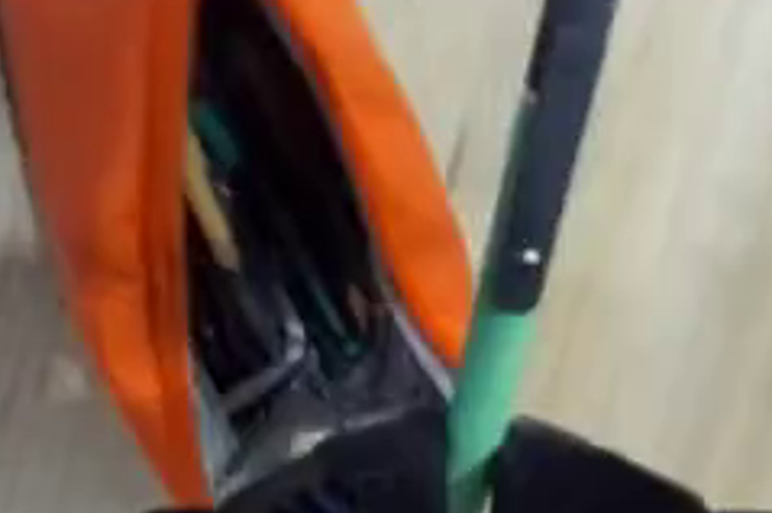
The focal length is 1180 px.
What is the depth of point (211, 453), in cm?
34.3
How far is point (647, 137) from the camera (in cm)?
44.1
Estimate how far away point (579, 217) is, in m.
0.434
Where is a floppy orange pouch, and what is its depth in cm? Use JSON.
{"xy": [247, 230], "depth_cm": 35.1}
